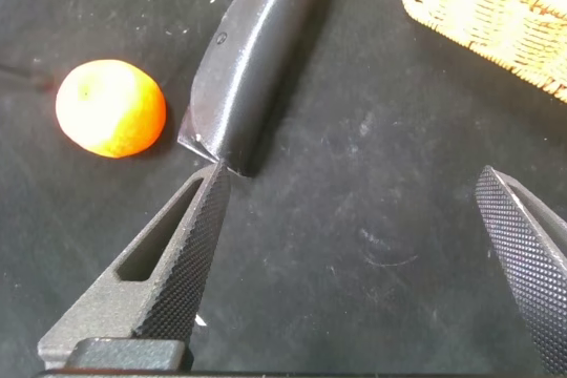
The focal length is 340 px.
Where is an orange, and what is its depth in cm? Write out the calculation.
Position in the image: (111, 105)
Edge pixels: (90, 150), (132, 66)
Span in pixels = √((132 − 90)² + (150 − 66)²) = 94 px
Real span ≈ 7.1 cm
Distance = focal length × real span ÷ span in pixels = 340 × 7.1 ÷ 94 = 25.7 cm
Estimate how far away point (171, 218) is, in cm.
9.7
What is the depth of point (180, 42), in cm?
30.2
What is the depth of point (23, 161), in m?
0.318
